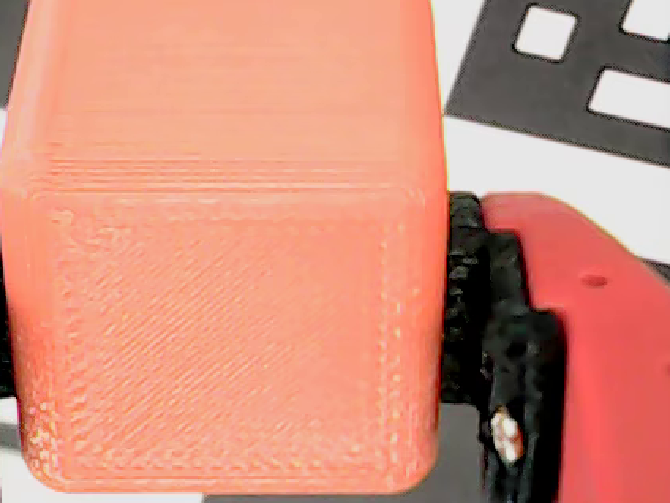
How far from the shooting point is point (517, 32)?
17.3 cm

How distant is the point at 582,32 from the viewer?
0.566 feet

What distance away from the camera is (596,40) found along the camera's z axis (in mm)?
173

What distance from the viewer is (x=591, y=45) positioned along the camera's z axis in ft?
0.568

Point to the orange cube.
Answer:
(226, 231)

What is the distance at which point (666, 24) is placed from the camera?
17.0 cm

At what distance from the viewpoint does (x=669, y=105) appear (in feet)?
0.579
